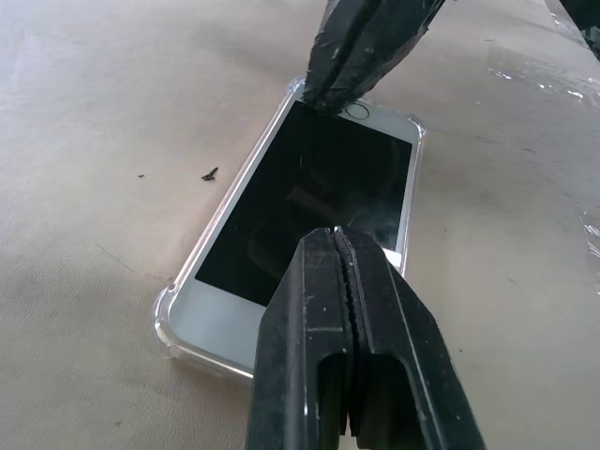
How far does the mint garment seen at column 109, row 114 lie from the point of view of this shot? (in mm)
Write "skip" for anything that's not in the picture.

skip

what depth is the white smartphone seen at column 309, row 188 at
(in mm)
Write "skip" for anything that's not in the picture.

124 mm

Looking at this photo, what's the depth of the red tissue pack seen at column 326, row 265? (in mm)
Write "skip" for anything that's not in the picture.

skip

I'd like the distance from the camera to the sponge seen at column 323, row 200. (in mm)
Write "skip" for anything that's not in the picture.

skip

